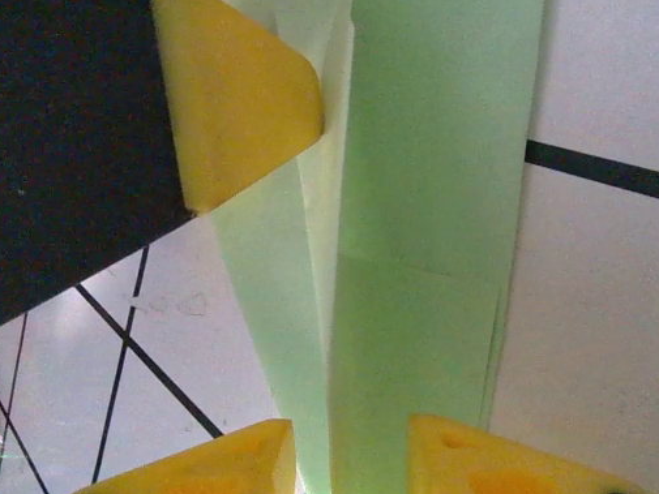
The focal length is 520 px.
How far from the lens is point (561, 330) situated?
0.287 ft

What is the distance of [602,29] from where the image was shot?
0.085 m

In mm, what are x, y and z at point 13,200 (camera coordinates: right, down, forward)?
(-39, -6, 64)

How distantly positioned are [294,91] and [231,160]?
0.023 metres

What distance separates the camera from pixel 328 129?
0.124m

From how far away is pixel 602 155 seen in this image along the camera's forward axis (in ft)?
0.277

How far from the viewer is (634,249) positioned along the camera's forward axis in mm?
81

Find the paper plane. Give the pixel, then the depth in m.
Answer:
(433, 196), 0.106 m

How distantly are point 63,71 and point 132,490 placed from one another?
5.4 cm

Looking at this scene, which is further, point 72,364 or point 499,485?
point 72,364

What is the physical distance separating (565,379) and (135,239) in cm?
7.3

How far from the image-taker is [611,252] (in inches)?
3.27

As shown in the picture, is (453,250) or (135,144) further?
(453,250)

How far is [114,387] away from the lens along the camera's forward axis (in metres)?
0.196

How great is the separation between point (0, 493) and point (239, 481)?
29.0 cm

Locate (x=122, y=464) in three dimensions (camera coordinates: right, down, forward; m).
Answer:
(-0.077, 0.081, 0.190)

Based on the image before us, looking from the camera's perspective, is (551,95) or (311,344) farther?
(311,344)

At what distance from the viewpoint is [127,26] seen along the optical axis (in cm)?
6.8
